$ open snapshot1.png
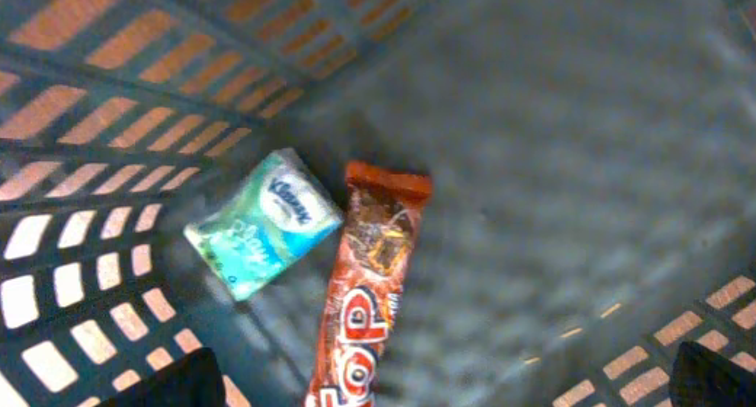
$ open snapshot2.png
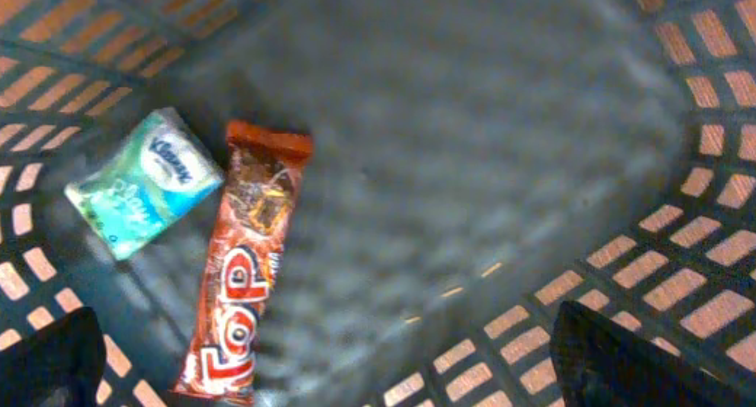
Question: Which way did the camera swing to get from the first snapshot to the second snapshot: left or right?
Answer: Right

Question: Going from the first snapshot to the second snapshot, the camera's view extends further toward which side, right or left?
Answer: Right

